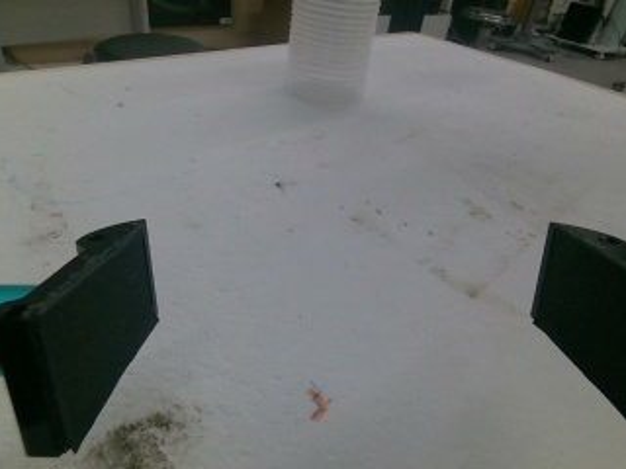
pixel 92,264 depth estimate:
7 cm
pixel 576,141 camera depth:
38 cm
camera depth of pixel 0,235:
18 cm
